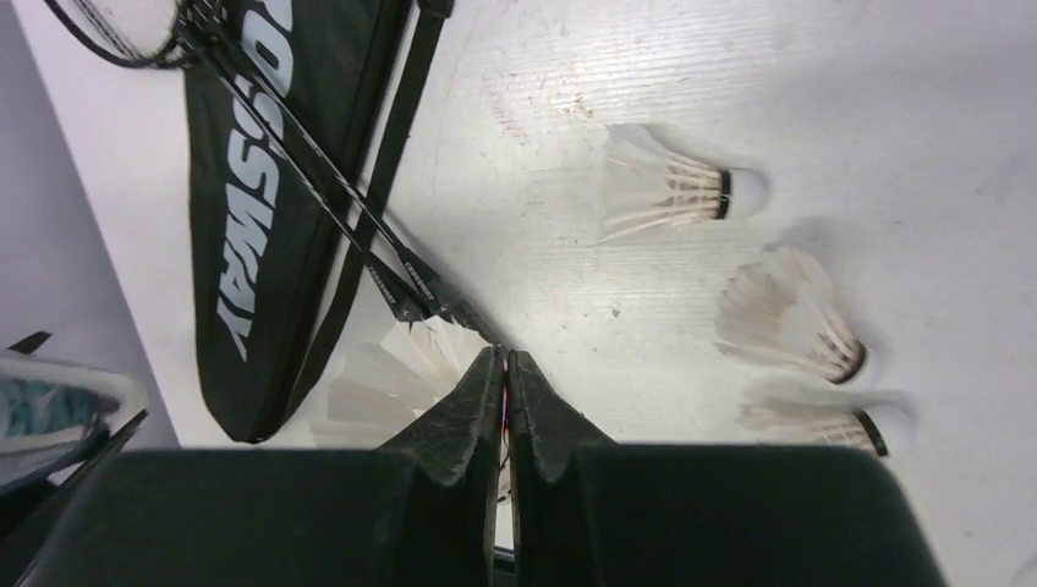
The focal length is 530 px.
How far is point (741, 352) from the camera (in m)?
0.32
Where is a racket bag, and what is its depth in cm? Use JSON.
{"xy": [322, 45], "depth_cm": 35.3}
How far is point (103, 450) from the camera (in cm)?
31.1
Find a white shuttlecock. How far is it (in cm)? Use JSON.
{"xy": [783, 327], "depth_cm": 29.2}
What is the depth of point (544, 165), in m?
0.33
